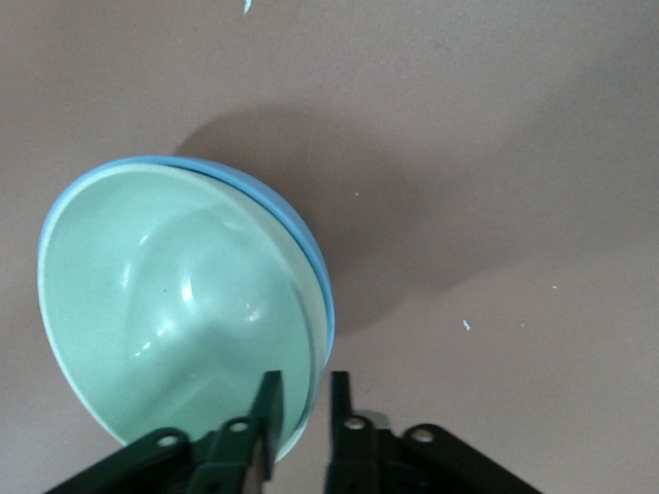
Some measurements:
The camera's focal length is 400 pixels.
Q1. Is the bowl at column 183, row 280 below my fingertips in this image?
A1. No.

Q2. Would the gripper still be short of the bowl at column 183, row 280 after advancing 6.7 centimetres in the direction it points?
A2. No.

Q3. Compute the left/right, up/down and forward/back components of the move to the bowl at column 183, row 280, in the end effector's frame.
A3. Left 6.6 centimetres, then up 3.8 centimetres, then forward 4.7 centimetres.

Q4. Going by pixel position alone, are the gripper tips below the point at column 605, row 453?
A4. No.

